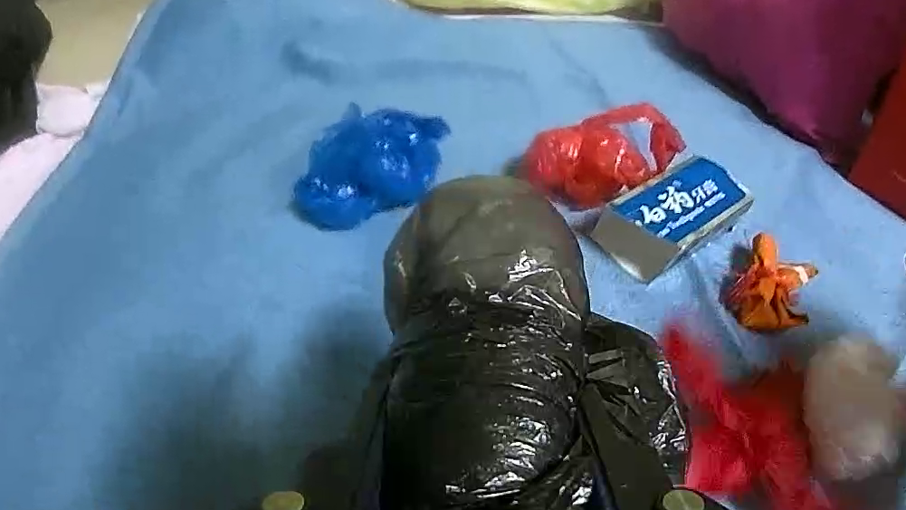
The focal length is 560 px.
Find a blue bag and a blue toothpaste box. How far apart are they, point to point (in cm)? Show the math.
Blue bag: at (367, 166), depth: about 34.2 cm
Blue toothpaste box: at (674, 216), depth: about 31.2 cm
Gap across the image: about 18.8 cm
Depth gap = 34.2 - 31.2 = 3.0 cm
Straight-line distance = sqrt(gap across the image^2 + depth gap^2) = sqrt(18.8^2 + 3.0^2) = 19.0 cm
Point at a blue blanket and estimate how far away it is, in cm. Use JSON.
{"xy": [131, 360], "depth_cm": 26.7}
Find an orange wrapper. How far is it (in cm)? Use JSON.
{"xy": [766, 284], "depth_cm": 30.1}
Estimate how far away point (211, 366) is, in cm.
27.1
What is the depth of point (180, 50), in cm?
51.8
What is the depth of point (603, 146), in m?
0.35
